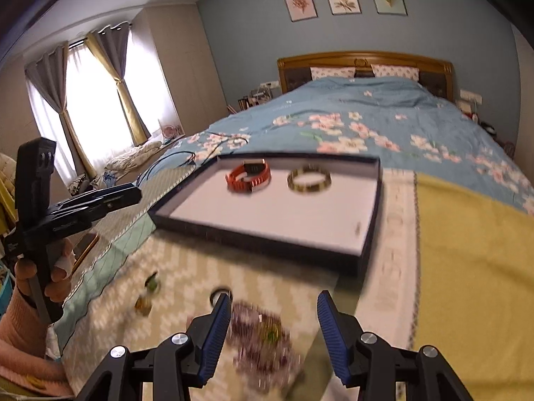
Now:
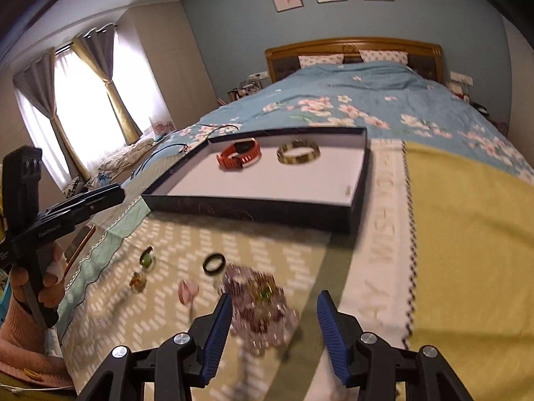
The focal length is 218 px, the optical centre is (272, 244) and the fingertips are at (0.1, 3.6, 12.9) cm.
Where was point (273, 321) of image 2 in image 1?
[278, 362]
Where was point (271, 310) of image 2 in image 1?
[277, 351]
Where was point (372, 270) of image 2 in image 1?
[376, 317]
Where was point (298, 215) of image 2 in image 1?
[306, 253]
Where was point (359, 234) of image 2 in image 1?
[366, 277]
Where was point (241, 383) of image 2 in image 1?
out of view
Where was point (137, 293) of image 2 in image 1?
[142, 316]
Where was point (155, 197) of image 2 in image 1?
[161, 216]
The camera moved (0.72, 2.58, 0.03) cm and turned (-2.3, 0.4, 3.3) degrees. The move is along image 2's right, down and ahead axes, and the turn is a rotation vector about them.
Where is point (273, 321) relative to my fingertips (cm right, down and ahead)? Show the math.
Match in image 1: (278, 362)
Lens distortion: too large to triangulate
Depth ≈ 14.1 cm
Right of the camera ≈ 0.0 cm
Down from the camera ≈ 5.2 cm
Offset = (right, down, depth) − fingertips = (0.0, 5.2, 14.1) − (0.1, 3.6, 12.9) = (-0.1, 1.6, 1.2) cm
Between the fingers? no
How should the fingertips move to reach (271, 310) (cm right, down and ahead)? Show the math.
Match in image 1: (277, 351)
Lens distortion: too large to triangulate
Depth ≈ 14.2 cm
Right of the camera = (x − centre x) × depth ÷ focal length = (271 − 272) × 14.2 ÷ 218 = -0.1 cm
Down from the camera = (y − centre y) × depth ÷ focal length = (310 − 244) × 14.2 ÷ 218 = 4.3 cm
Offset = (right, down, depth) − fingertips = (-0.1, 4.3, 14.2) − (0.1, 3.6, 12.9) = (-0.2, 0.7, 1.3) cm
Between the fingers? maybe
